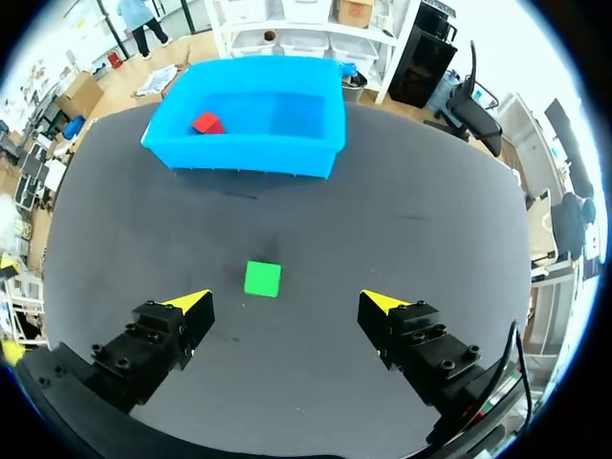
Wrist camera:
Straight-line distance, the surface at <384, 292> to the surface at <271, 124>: 253 mm.
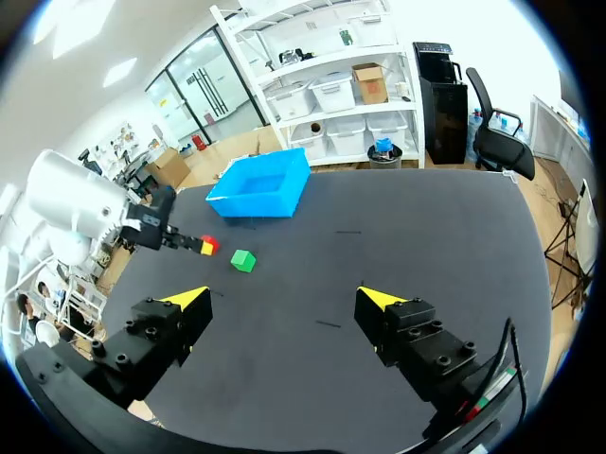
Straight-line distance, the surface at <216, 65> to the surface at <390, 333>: 4117 mm.
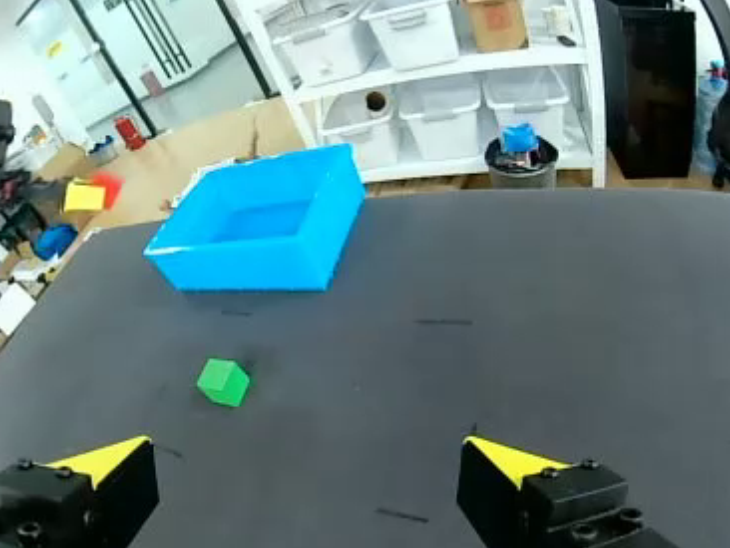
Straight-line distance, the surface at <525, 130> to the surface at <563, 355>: 1201 mm.
